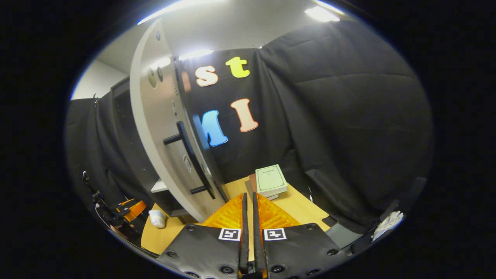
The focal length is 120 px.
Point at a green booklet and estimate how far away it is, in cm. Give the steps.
Pixel: (271, 181)
Edges: (256, 184), (284, 177)
Size in pixels = sqrt((284 - 256)^2 + (184 - 177)^2) = 29 px
Real size: about 17.1 cm
Distance = focal length * real size / size in pixels = 120 * 17.1 / 29 = 70.8 cm
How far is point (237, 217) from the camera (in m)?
0.09
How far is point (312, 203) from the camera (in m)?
0.54
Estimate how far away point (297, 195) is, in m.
0.65
